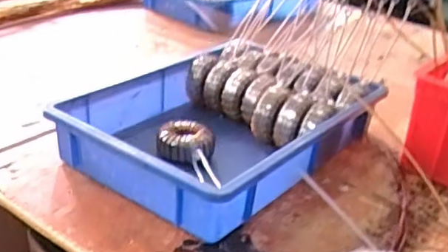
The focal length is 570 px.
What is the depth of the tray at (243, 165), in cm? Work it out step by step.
Opposite edges: (49, 107), (312, 172)
Real size: about 37.5 cm
Size in pixels = sqrt((312 - 49)^2 + (172 - 107)^2) = 271 px
Depth = focal length * real size / size in pixels = 570 * 37.5 / 271 = 78.9 cm
